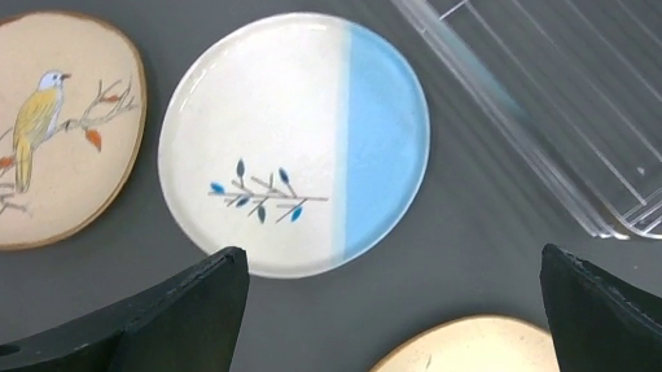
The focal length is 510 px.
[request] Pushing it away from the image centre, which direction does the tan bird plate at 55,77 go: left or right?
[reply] Left
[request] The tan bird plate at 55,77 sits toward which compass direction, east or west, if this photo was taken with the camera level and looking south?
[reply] East
